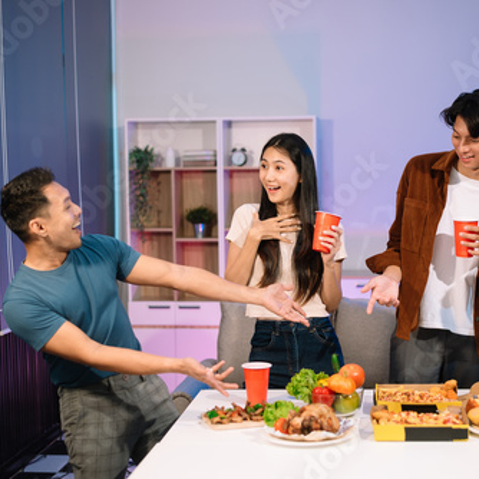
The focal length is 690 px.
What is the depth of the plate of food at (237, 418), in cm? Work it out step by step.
Edges: (202, 418), (263, 413)
Actual span ≈ 17.7 cm
Span in the image = √((263 - 202)² + (418 - 413)²) = 61 px
Depth = focal length · actual span / span in the image = 690 · 17.7 / 61 = 200.2 cm
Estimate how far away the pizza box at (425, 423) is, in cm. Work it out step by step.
Edges: (371, 424), (468, 425)
Actual span ≈ 25.8 cm
Span in the image = √((468 - 371)² + (425 - 424)²) = 97 px
Depth = focal length · actual span / span in the image = 690 · 25.8 / 97 = 183.5 cm
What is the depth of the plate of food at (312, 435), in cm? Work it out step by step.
Edges: (264, 427), (356, 426)
Actual span ≈ 24.3 cm
Span in the image = √((356 - 264)² + (427 - 426)²) = 92 px
Depth = focal length · actual span / span in the image = 690 · 24.3 / 92 = 182.2 cm
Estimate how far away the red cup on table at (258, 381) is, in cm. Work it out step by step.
Edges: (253, 361), (253, 405)
Actual span ≈ 13.2 cm
Span in the image = 405 - 361 = 44 px
Depth = focal length · actual span / span in the image = 690 · 13.2 / 44 = 207.0 cm
